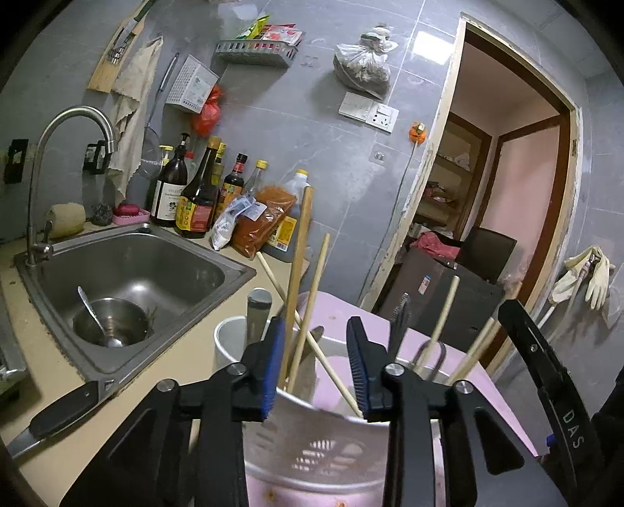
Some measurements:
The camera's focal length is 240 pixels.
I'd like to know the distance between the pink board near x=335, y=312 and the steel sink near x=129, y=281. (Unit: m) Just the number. 0.506
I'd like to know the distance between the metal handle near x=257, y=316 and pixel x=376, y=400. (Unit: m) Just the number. 0.110
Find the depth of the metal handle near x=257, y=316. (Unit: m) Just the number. 0.159
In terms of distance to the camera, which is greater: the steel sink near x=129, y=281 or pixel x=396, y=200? pixel x=396, y=200
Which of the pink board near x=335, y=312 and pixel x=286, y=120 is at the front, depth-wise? pink board near x=335, y=312
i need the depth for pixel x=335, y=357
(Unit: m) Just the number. 0.179
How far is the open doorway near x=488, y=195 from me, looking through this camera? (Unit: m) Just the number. 1.501
